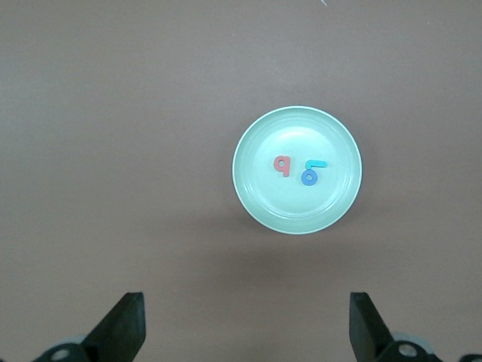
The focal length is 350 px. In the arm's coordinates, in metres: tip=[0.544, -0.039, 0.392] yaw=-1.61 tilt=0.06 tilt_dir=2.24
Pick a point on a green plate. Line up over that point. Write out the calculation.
Green plate: pixel (298, 169)
Going straight down, the gripper lands at: (275, 176)
Gap right in the picture ≈ 0.037 m
Gap up in the picture ≈ 0.009 m
Picture right, in the arm's axes = (cos(yaw), sin(yaw)) = (cos(-1.61), sin(-1.61)) = (-0.039, -0.999)
Picture up, in the arm's axes = (-sin(yaw), cos(yaw)) = (0.999, -0.039)
Move = gap right × picture right + gap up × picture up = 0.037 × (-0.039, -0.999) + 0.009 × (0.999, -0.039) = (0.008, -0.037) m
Goal = tip + move = (0.544, -0.039) + (0.008, -0.037) = (0.552, -0.076) m
Length of the move = √(0.008² + (-0.037)²) = 0.038 m
Lined up already (within 0.02 m)? 0.038 ≥ 0.02, so no
